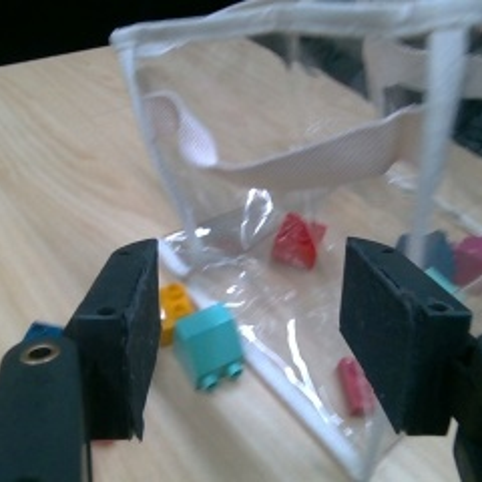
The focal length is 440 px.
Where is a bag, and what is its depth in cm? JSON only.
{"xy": [422, 127], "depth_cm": 14.1}
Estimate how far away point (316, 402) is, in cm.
24.6
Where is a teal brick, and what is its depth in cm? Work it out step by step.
Pixel: (205, 346)
Edges: (193, 314), (224, 377)
Size in the image = sqrt((224 - 193)**2 + (377 - 314)**2) = 70 px
Real size ~ 4.1 cm
Distance from the camera = focal length * real size / size in the image = 440 * 4.1 / 70 = 25.8 cm
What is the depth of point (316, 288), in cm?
30.9
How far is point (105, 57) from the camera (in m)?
0.548
